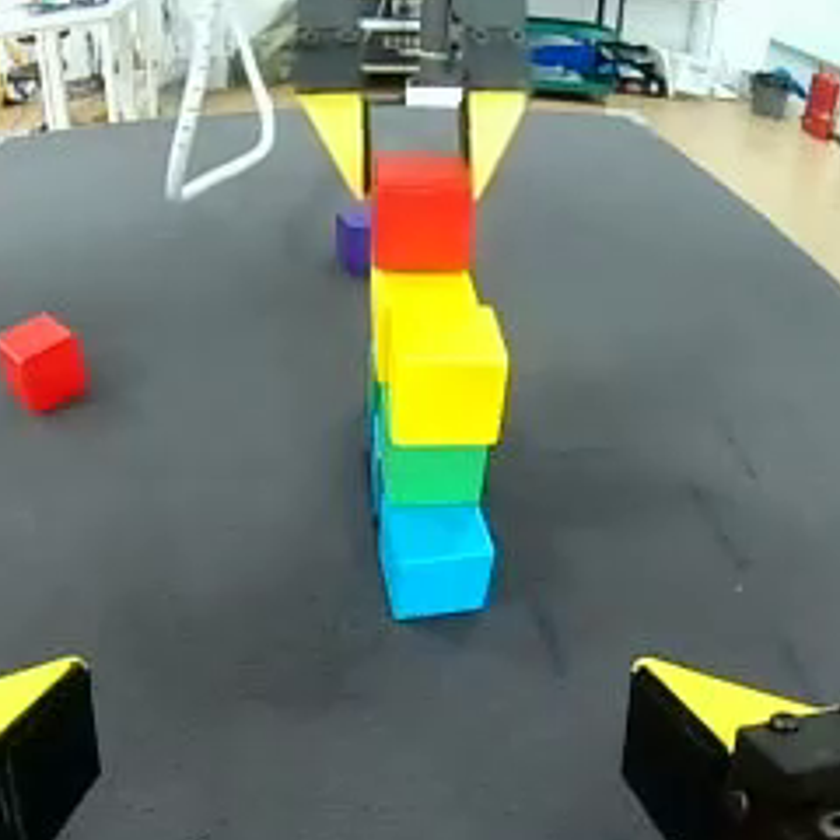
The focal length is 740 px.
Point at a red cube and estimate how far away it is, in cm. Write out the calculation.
Location: (421, 190)
Edges: (372, 213), (470, 213)
Size in the image = 470 - 372 = 98 px
Physical size ~ 3.0 cm
Depth = focal length * physical size / size in the image = 740 * 3.0 / 98 = 22.7 cm
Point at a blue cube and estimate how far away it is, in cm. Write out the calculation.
Location: (439, 551)
Edges: (383, 561), (491, 561)
Size in the image = 491 - 383 = 108 px
Physical size ~ 3.3 cm
Depth = focal length * physical size / size in the image = 740 * 3.3 / 108 = 22.6 cm
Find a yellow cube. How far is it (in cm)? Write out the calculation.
Location: (446, 358)
Edges: (446, 309), (446, 446)
Size in the image = 446 - 309 = 137 px
Physical size ~ 3.8 cm
Depth = focal length * physical size / size in the image = 740 * 3.8 / 137 = 20.5 cm
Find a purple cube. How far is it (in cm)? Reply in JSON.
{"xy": [351, 229], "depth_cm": 40.5}
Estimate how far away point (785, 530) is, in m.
0.26
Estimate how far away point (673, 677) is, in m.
0.10
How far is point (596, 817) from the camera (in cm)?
17.7
